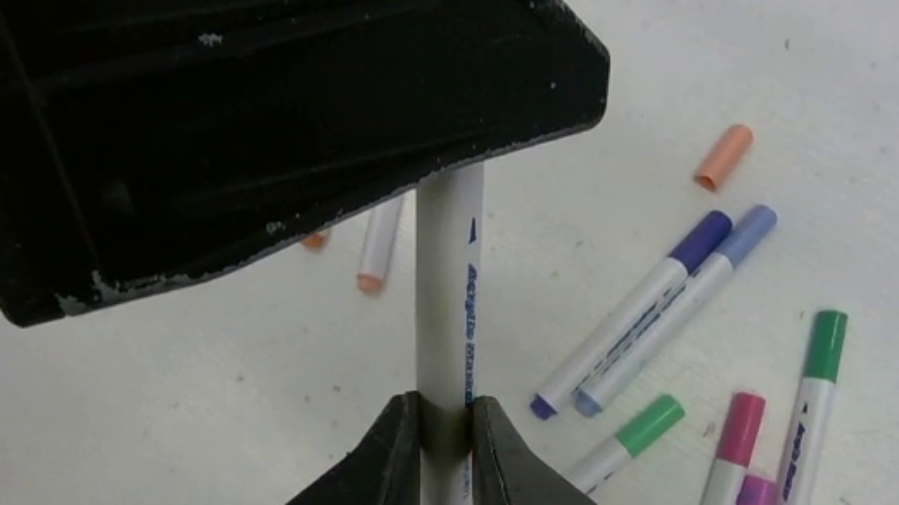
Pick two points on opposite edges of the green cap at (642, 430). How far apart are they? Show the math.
True span ≈ 3.1 cm
Endpoints: (623, 447), (677, 401)
Span in the image = √((677 - 623)² + (447 - 401)²) = 71 px
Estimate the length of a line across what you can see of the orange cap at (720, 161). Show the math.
True span ≈ 3.2 cm
Endpoints: (702, 184), (748, 127)
Span in the image = √((748 - 702)² + (184 - 127)²) = 73 px
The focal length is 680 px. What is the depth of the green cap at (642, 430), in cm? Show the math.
Distance = focal length · true span / span in the image = 680 · 3.1 / 71 = 29.7 cm
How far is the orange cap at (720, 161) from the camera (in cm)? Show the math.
Distance = focal length · true span / span in the image = 680 · 3.2 / 73 = 29.8 cm
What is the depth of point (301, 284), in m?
0.34
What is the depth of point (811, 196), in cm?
30.7
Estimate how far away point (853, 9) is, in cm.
31.9
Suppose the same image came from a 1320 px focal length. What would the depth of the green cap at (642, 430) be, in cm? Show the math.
Distance = focal length · true span / span in the image = 1320 · 3.1 / 71 = 57.6 cm
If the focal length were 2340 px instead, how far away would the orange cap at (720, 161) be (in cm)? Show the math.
Distance = focal length · true span / span in the image = 2340 · 3.2 / 73 = 102.6 cm
